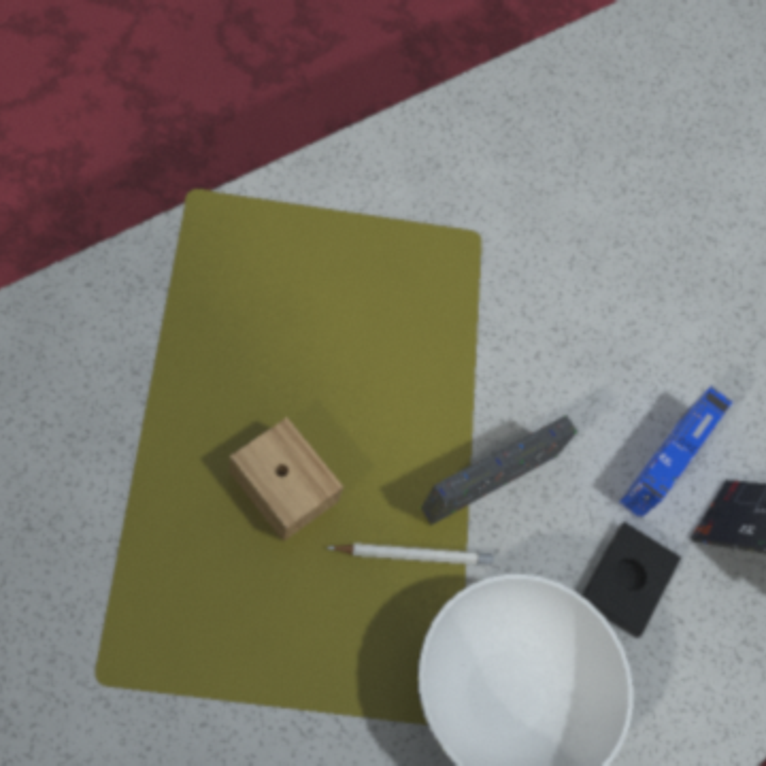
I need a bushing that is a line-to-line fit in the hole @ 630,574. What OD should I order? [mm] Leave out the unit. 26
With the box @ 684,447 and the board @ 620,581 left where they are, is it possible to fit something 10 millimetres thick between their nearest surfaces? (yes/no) Yes
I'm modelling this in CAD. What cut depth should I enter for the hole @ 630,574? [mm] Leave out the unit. 11
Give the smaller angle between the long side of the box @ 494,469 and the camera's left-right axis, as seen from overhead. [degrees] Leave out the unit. 31
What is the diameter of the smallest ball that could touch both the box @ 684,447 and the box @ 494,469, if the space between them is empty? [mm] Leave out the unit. 61
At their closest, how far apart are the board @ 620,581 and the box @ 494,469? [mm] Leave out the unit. 74
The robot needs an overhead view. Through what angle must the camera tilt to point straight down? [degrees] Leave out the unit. 27
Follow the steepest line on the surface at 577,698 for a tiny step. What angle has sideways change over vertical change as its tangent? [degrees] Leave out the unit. 47
